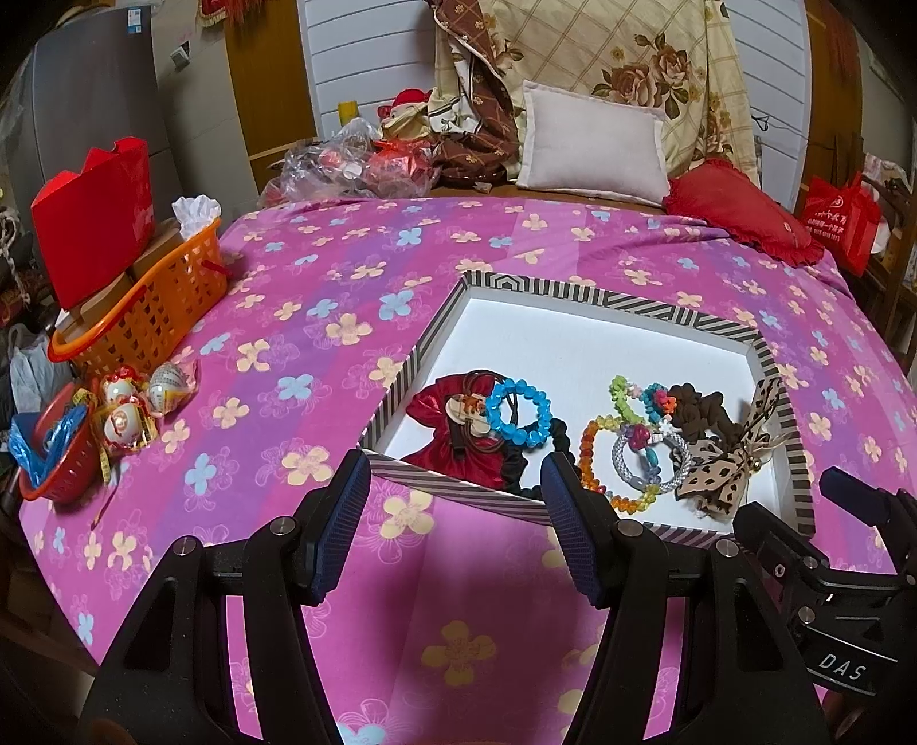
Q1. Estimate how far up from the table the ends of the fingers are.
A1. The drop is 0.102 m.

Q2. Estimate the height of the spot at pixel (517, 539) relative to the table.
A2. It's 0.000 m up.

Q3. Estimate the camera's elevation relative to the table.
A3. It's 0.220 m up.

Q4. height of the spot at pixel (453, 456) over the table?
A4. Its height is 0.017 m.

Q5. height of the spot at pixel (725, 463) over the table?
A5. Its height is 0.025 m.

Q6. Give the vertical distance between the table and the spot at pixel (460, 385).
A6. It's 0.020 m up.

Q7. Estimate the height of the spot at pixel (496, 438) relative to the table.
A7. Its height is 0.019 m.

